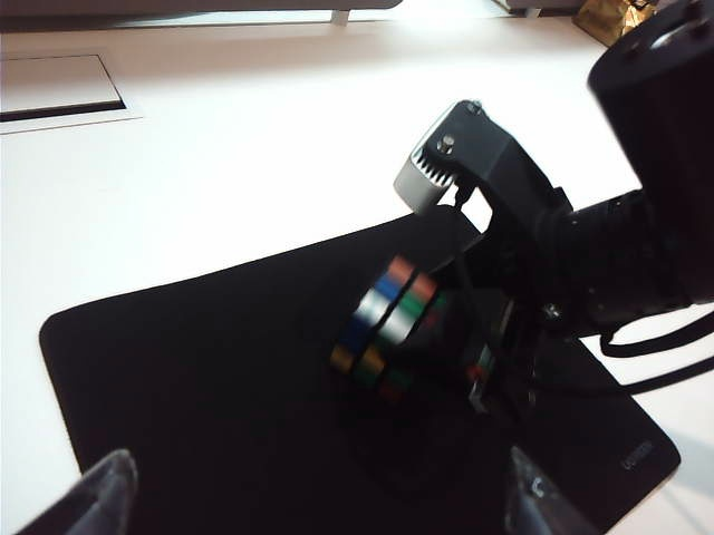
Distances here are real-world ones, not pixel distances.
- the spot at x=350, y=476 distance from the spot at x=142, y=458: 5 inches
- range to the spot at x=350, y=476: 12 inches
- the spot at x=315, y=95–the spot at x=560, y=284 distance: 16 inches
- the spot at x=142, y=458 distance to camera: 11 inches
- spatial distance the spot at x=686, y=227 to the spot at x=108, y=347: 13 inches
